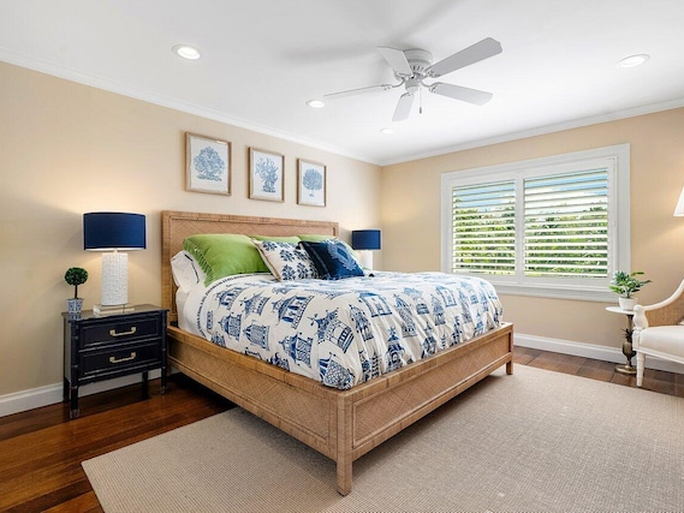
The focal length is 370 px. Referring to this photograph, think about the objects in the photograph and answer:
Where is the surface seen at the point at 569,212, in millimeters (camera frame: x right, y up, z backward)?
(2437, 476, -3847)

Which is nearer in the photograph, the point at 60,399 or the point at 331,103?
the point at 60,399

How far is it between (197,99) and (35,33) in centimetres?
117

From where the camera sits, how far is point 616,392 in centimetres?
281

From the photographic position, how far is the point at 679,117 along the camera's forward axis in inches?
127

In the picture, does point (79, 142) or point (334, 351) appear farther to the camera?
point (79, 142)

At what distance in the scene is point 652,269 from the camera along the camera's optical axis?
337cm

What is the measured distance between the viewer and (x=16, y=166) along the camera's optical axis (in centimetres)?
262

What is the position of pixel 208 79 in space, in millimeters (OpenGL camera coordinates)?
(-1058, 1407, -2952)

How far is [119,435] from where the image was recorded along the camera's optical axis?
2280mm

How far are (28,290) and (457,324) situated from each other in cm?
304

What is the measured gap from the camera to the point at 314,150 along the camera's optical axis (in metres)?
4.64

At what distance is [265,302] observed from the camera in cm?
225

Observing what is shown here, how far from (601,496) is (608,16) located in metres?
2.56

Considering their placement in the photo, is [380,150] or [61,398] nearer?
[61,398]

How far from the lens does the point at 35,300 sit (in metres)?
2.71

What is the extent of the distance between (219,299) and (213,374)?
0.53 metres

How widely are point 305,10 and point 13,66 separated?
2124 millimetres

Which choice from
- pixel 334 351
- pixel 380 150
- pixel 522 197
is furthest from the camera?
pixel 380 150

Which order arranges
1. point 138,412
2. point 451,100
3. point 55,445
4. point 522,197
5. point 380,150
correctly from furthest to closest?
point 380,150
point 522,197
point 451,100
point 138,412
point 55,445

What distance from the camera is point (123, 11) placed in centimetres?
211

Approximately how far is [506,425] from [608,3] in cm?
254

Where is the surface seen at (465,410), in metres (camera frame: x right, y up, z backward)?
(0.87, -1.08, -2.55)
